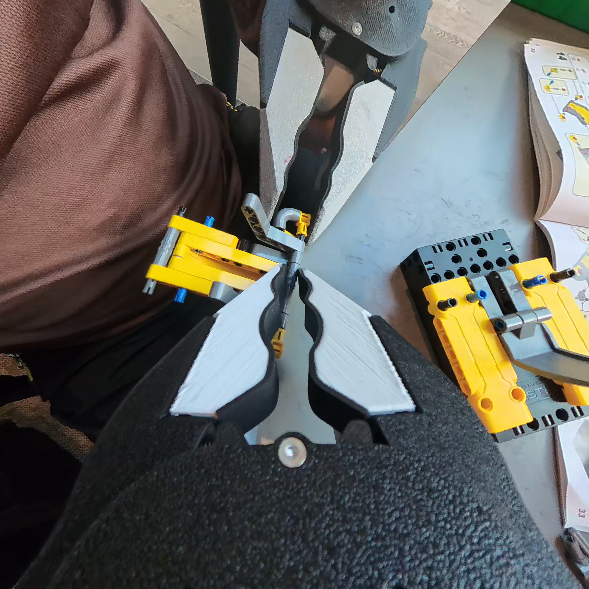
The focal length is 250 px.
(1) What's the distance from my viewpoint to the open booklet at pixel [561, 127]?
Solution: Approximately 7.0 in.
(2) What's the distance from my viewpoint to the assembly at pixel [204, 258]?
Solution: Approximately 5.6 in.
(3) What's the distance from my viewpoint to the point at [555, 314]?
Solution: Approximately 5.0 in.
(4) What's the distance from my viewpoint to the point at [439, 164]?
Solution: Approximately 7.5 in.
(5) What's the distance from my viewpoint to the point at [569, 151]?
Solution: Approximately 6.6 in.
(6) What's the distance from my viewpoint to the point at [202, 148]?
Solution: Approximately 8.5 in.
